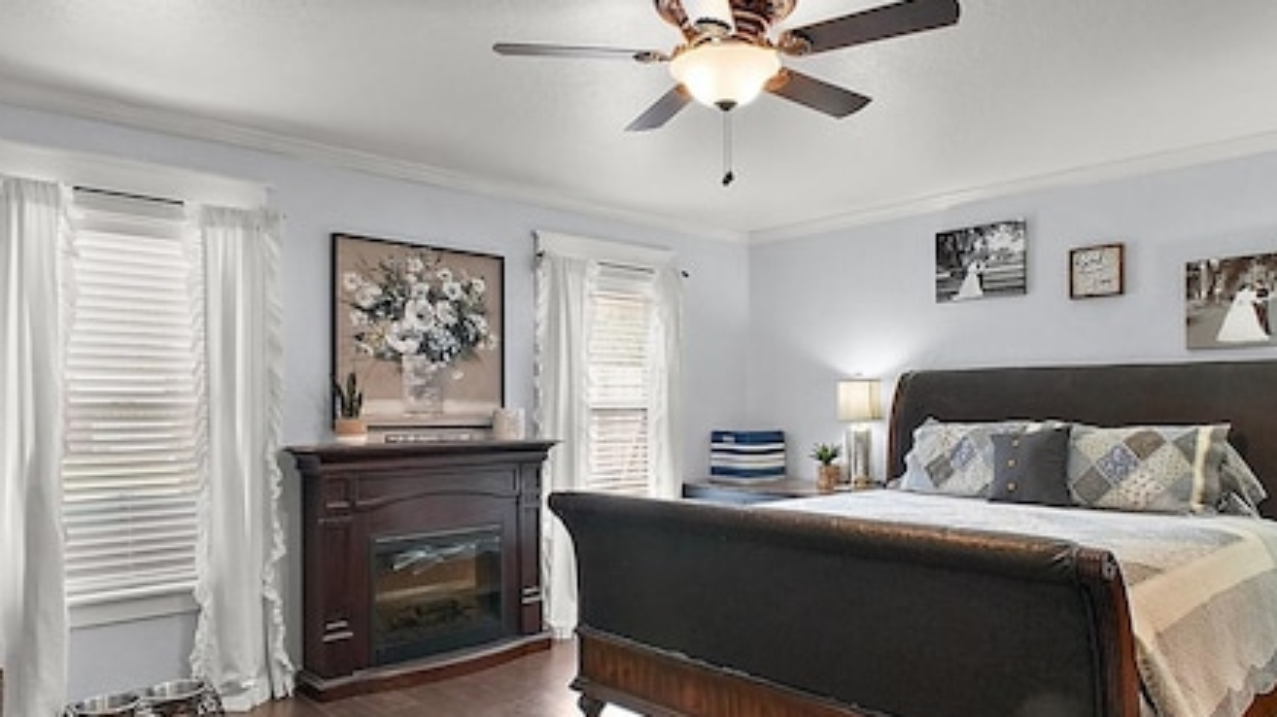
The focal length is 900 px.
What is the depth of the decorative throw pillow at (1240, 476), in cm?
389.3
